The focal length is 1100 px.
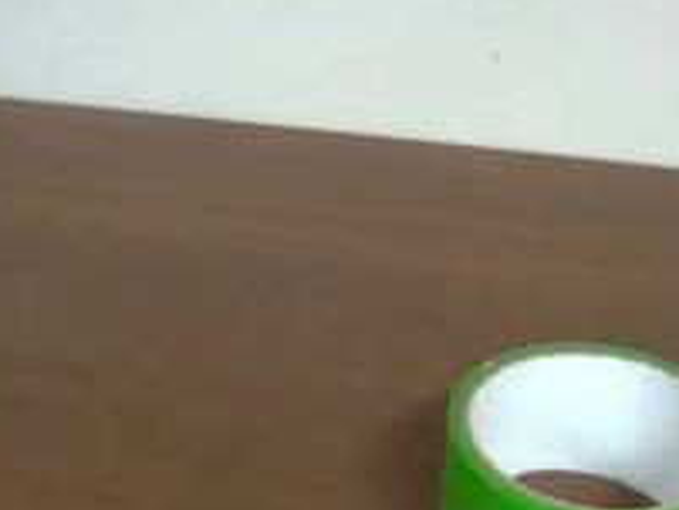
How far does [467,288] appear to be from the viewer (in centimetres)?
49.2

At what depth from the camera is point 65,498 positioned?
36.6 cm

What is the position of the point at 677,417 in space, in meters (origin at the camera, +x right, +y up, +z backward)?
(0.106, -0.052, -0.343)

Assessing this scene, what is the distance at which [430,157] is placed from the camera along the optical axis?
0.621 m

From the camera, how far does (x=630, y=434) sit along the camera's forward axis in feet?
1.186

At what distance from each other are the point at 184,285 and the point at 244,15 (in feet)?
0.677

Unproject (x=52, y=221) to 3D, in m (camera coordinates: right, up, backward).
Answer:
(-0.143, 0.016, -0.549)

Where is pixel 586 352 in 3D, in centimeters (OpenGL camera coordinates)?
(8.0, -3.2, -35.5)

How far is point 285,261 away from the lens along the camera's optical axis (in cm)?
51.3

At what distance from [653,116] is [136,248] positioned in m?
0.287

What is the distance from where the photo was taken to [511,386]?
0.350 metres

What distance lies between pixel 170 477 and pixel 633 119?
35.2 centimetres

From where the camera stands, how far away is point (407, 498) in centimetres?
36.7

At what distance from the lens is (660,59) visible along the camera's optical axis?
590 millimetres

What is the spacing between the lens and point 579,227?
54.7 centimetres
